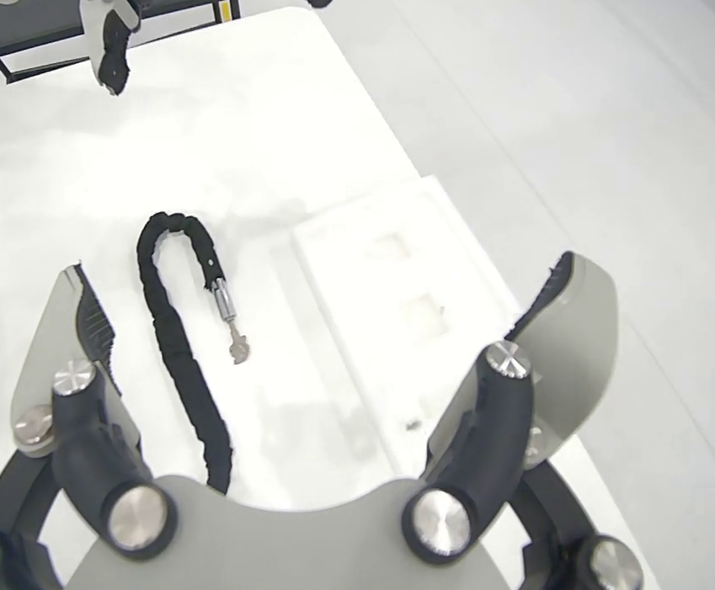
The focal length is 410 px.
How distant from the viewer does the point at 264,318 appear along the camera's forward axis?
47.7 centimetres

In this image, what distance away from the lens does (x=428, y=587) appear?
0.190 feet

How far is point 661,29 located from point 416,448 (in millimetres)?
2082

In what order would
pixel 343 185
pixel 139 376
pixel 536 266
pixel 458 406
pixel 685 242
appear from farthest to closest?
pixel 685 242
pixel 536 266
pixel 343 185
pixel 139 376
pixel 458 406

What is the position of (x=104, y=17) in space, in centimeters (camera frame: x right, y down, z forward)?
(-12.6, -13.8, 16.9)

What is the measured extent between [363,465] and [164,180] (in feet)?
1.409

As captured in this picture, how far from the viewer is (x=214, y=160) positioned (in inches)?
20.67

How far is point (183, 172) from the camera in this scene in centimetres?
51.4

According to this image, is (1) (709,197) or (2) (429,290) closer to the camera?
(2) (429,290)

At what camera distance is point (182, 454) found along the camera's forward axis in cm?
42.4

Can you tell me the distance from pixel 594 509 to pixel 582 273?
0.482 metres

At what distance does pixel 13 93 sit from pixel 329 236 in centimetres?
54.2

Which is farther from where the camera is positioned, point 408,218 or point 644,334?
point 644,334

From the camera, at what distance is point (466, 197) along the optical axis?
1218 mm

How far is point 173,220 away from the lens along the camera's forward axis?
474 millimetres

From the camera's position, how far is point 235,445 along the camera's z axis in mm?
434

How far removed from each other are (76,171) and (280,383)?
1.318ft

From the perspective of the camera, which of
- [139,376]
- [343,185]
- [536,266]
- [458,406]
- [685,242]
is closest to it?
[458,406]

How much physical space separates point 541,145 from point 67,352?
148.5cm

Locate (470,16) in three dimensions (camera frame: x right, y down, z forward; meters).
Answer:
(0.436, -1.056, 1.450)

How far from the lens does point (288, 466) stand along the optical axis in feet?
1.434

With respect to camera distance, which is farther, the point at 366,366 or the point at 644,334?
the point at 644,334

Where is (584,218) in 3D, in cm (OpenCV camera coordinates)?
(67.9, -23.1, 126.4)
